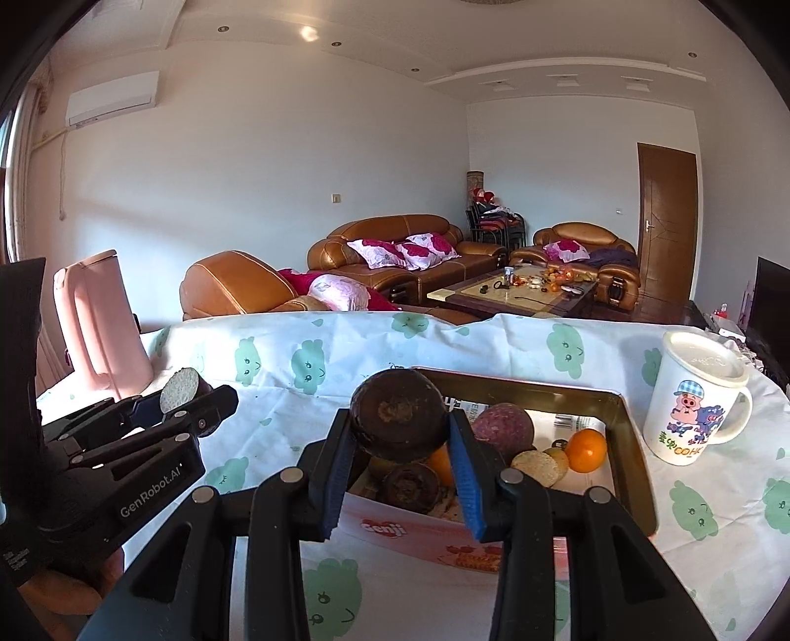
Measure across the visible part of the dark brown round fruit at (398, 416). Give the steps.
Physical size ≈ 3.7 cm
Edges: (384, 370), (412, 461)
Apparent size = √((412 - 384)² + (461 - 370)²) = 95 px
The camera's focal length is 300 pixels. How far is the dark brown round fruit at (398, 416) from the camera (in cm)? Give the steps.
Depth = focal length × physical size / apparent size = 300 × 3.7 / 95 = 11.7 cm
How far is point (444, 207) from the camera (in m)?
3.925
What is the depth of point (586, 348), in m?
0.284
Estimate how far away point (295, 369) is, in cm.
34.4
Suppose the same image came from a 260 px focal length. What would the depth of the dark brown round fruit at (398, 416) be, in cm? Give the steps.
Depth = focal length × physical size / apparent size = 260 × 3.7 / 95 = 10.1 cm
